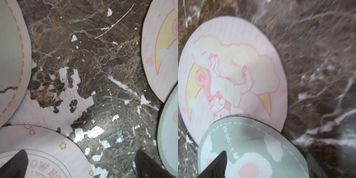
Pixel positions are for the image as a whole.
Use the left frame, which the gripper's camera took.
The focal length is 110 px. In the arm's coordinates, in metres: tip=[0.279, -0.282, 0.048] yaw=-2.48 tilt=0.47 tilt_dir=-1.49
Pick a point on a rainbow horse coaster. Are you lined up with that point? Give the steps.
Rainbow horse coaster: pixel (46, 148)
Where the gripper would land: (73, 135)
Offset right in the image: about -0.032 m
Offset up in the image: about -0.010 m
Image right, in the arm's axes = (cos(yaw), sin(yaw)) = (cos(-2.48), sin(-2.48)) = (-0.789, -0.614)
Image up, in the arm's axes = (-sin(yaw), cos(yaw)) = (0.614, -0.789)
Move = offset right * image right + offset up * image up = -0.032 * (-0.789, -0.614) + (-0.010) * (0.614, -0.789) = (0.019, 0.028) m
Target = tip + move = (0.279, -0.282) + (0.019, 0.028) = (0.298, -0.254) m
Length of the move = sqrt(0.019^2 + 0.028^2) = 0.034 m
Lined up (within 0.02 m)? 0.034 >= 0.02, so no
